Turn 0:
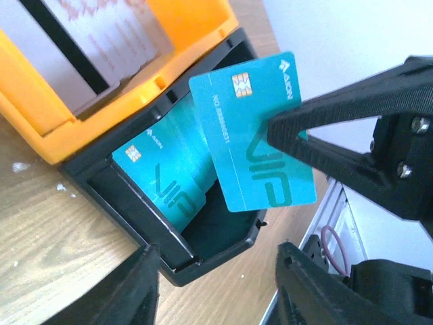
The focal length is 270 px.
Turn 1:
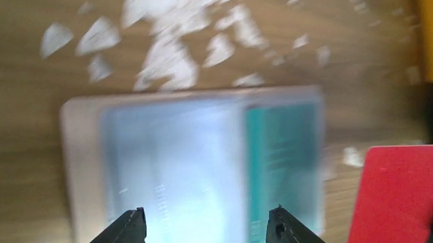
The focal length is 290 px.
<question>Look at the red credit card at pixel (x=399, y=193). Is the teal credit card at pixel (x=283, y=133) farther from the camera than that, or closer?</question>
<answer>farther</answer>
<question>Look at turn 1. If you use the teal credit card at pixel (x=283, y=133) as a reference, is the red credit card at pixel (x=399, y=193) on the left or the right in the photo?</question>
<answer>right</answer>
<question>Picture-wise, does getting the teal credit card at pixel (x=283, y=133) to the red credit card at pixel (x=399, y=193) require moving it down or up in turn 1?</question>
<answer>down</answer>
